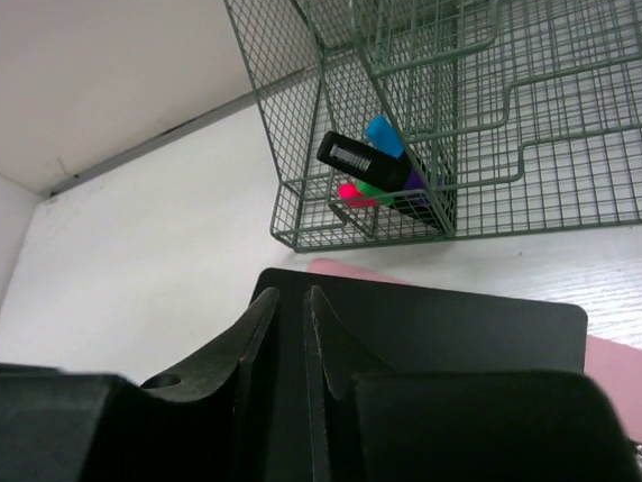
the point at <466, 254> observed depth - 39.0 centimetres
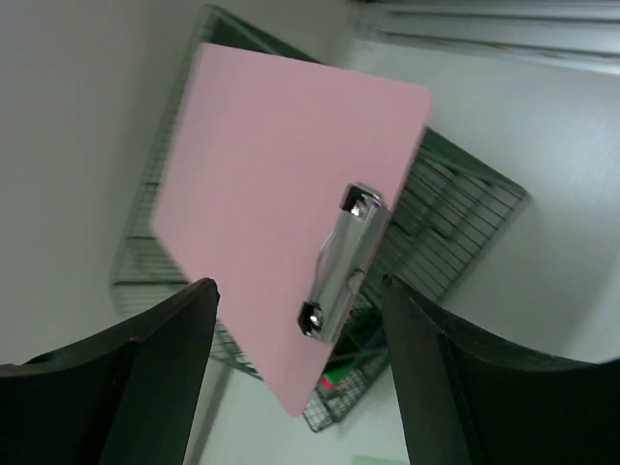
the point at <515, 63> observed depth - 40.7 centimetres
